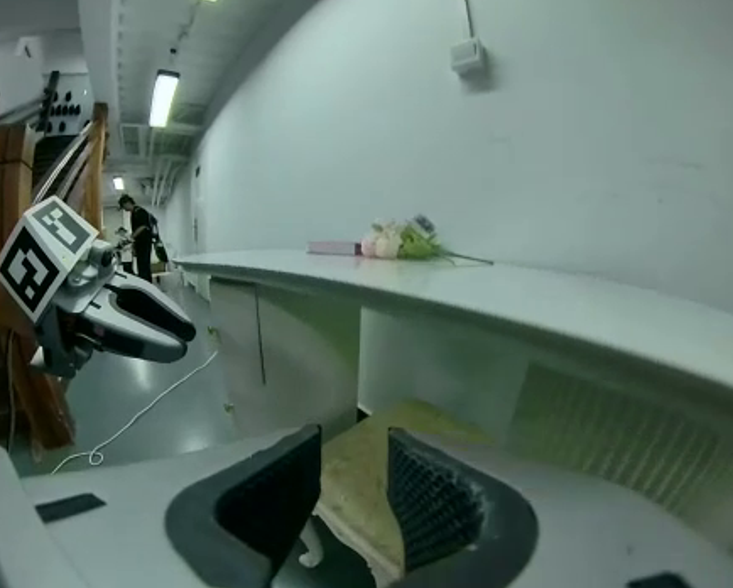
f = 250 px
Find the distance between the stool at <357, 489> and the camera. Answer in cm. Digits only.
34.2
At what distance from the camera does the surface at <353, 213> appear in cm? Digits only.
89.4
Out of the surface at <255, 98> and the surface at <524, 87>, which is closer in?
surface at <524, 87>
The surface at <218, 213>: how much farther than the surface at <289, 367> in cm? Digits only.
153.7
